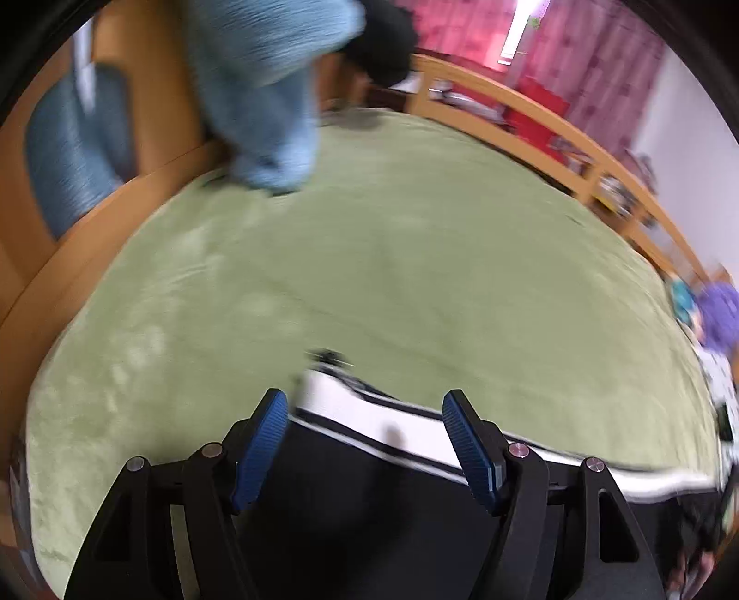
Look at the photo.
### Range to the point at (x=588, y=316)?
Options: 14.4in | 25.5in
14.4in

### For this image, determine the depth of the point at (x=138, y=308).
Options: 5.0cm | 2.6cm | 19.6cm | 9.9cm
19.6cm

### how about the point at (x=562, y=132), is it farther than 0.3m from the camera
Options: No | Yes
Yes

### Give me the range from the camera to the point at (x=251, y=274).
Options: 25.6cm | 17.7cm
25.6cm

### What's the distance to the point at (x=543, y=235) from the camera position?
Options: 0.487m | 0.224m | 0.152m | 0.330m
0.487m

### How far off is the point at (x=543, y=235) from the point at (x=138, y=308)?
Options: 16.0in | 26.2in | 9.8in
26.2in

